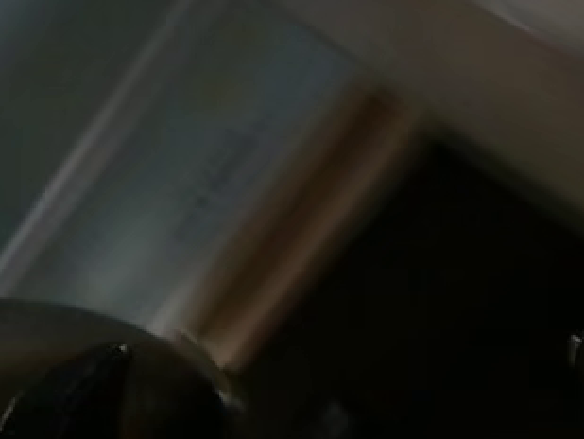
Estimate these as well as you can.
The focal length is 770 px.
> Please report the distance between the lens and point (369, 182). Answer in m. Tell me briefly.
About 0.861 m from the camera.
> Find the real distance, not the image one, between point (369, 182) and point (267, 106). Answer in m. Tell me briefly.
About 0.147 m apart.
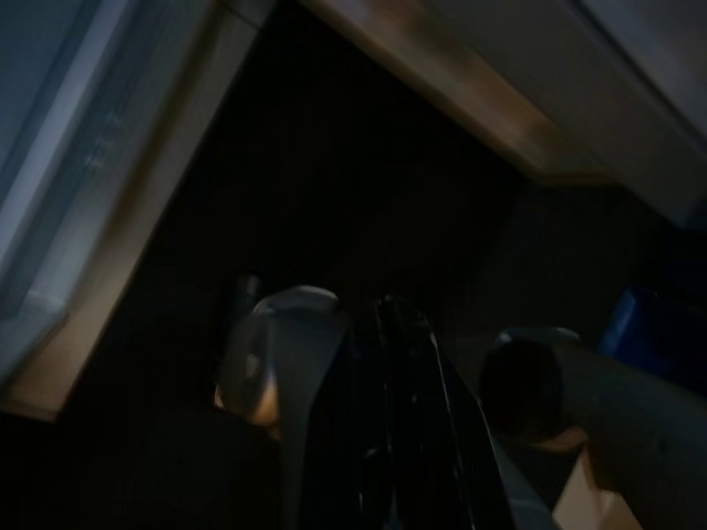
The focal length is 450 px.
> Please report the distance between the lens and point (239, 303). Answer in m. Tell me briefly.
About 0.648 m from the camera.
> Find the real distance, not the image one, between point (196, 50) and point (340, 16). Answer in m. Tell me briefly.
About 0.190 m apart.
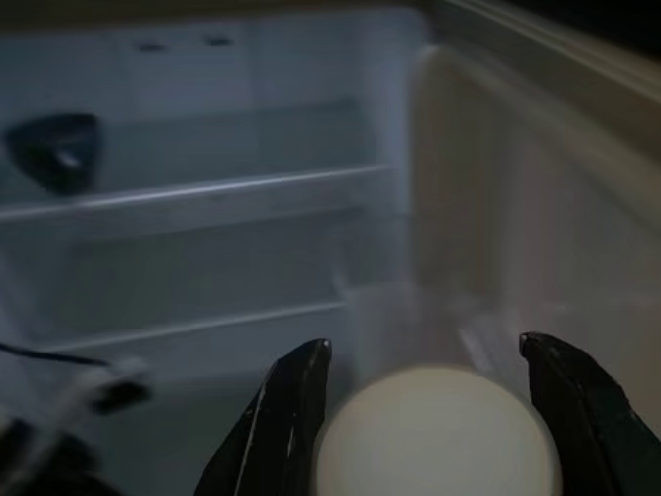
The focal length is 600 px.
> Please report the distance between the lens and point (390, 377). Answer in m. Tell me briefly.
About 0.090 m from the camera.
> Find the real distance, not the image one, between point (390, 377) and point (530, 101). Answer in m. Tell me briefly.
About 0.208 m apart.
